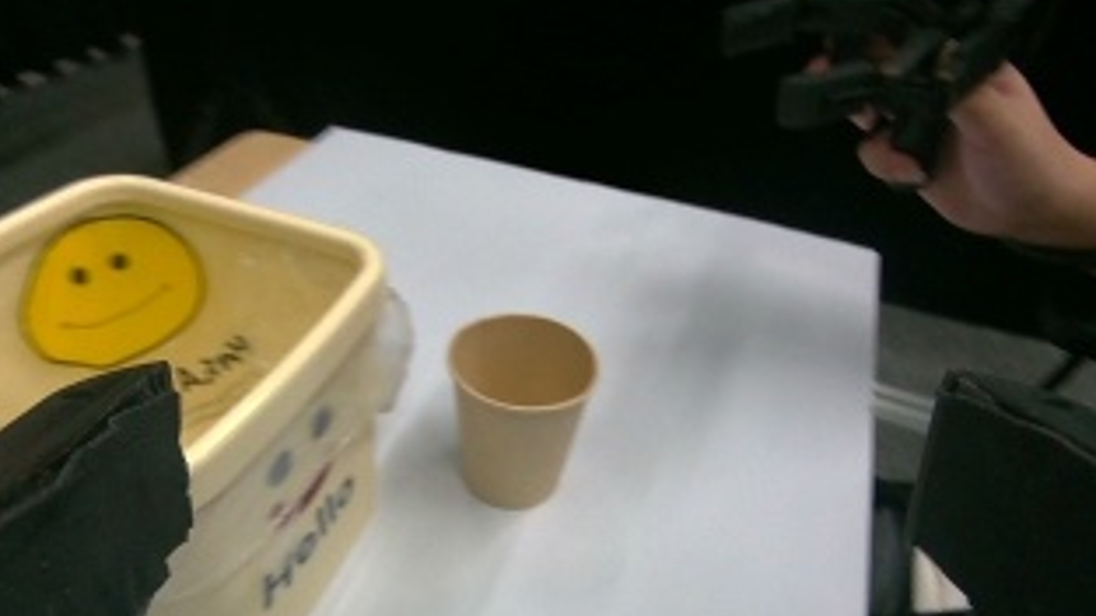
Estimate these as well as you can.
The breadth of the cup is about 57 millimeters.
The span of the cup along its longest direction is 98 millimeters.
